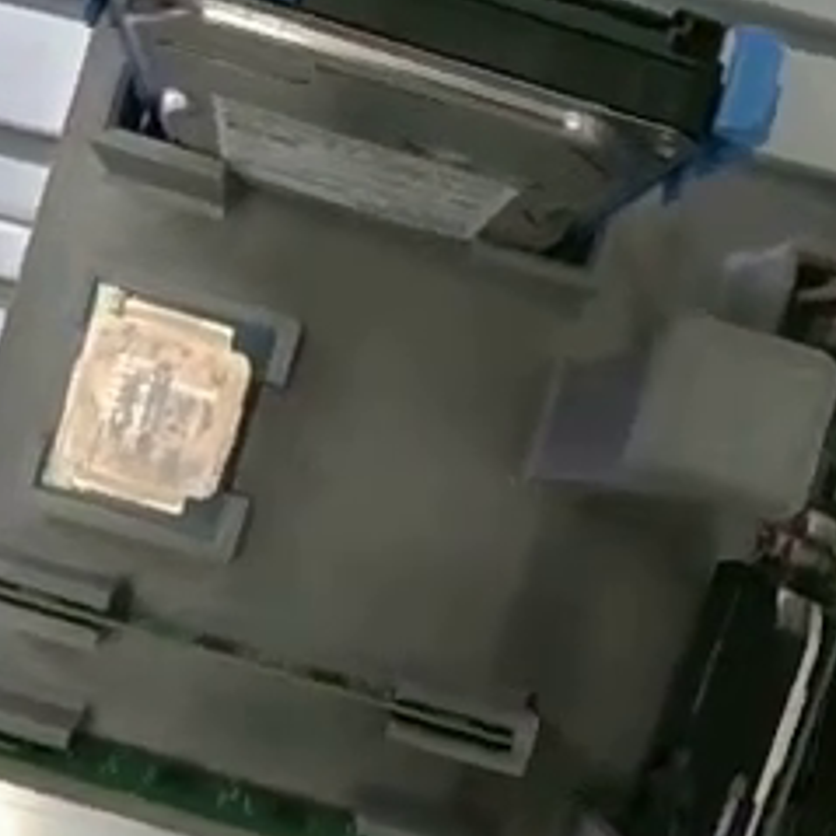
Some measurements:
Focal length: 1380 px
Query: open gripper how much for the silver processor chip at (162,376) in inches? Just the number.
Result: 1.7
